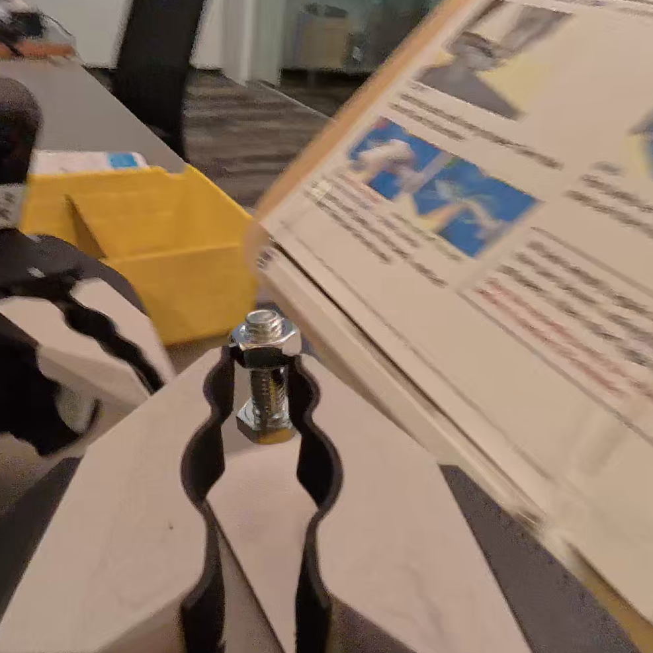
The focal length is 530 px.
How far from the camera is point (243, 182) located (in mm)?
3018

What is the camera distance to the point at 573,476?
0.182 meters

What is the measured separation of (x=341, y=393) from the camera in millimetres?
115

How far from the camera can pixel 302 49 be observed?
530.1 cm

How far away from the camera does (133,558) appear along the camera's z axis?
0.224 ft

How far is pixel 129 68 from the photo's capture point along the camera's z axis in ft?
5.490

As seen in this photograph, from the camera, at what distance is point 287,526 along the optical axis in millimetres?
351

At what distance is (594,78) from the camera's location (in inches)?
10.67

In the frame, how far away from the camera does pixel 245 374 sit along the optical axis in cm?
46.8
